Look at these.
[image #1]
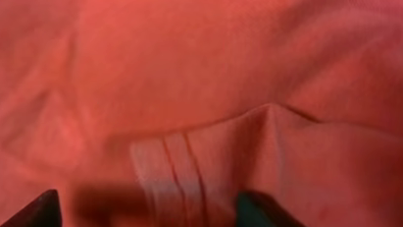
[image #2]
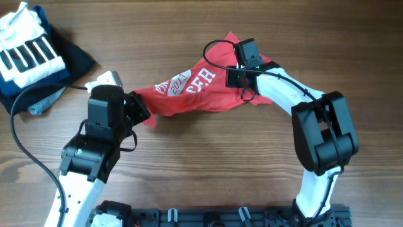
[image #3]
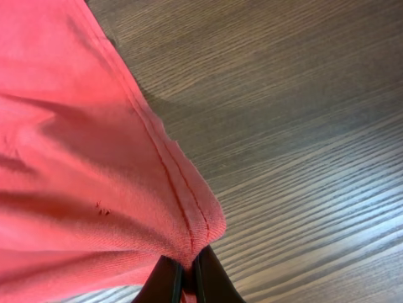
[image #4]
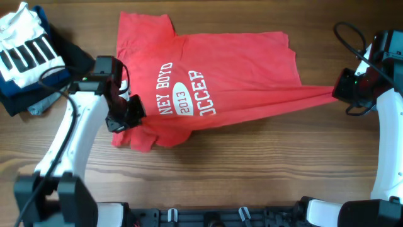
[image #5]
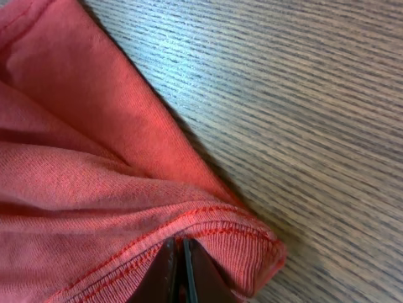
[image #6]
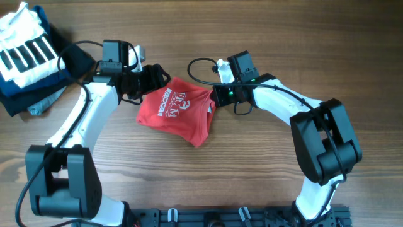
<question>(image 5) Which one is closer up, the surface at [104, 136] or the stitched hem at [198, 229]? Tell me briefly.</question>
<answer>The stitched hem at [198, 229] is closer to the camera.</answer>
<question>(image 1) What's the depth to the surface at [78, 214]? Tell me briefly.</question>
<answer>Roughly 4 inches.</answer>
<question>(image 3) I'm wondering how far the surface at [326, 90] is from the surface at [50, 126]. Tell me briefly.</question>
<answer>It's about 12 inches.</answer>
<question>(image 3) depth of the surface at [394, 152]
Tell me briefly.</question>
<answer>That's 12 inches.</answer>
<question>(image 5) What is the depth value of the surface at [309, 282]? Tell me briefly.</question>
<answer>Estimated at 4 inches.</answer>
